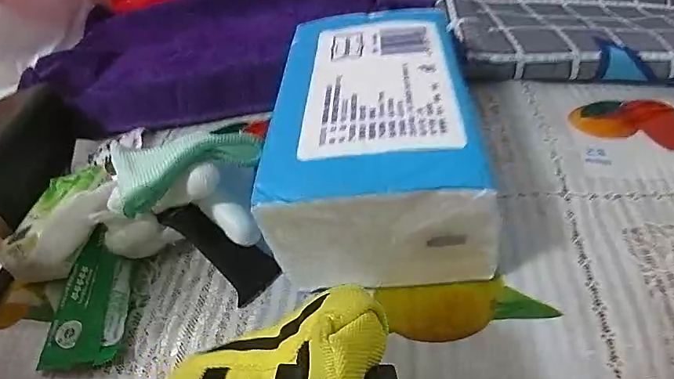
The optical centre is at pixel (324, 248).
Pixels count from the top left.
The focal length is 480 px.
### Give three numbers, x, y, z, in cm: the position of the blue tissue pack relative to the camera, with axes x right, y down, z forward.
[1.2, -2.3, 16.4]

